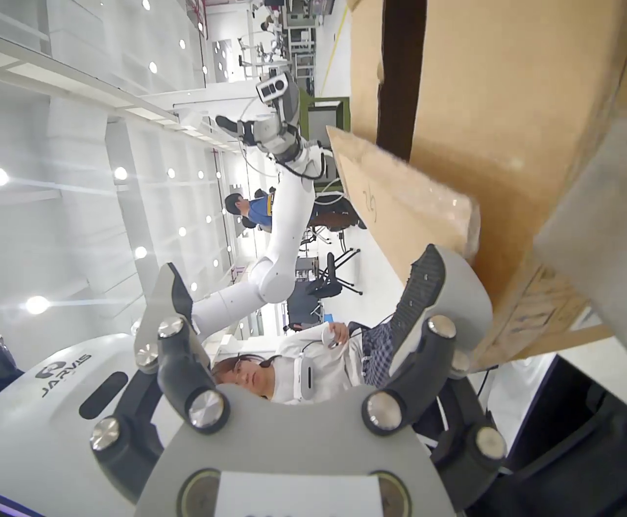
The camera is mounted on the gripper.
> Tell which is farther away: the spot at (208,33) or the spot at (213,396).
The spot at (208,33).
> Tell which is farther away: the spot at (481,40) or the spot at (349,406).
The spot at (481,40).
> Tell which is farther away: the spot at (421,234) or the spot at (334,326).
The spot at (334,326).
